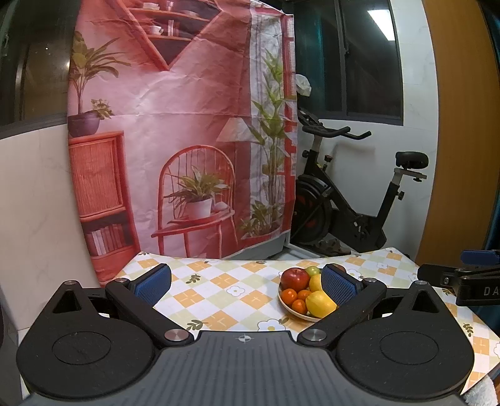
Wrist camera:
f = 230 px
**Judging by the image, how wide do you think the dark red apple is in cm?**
About 6.5 centimeters.

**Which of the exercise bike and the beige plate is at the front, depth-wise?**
The beige plate.

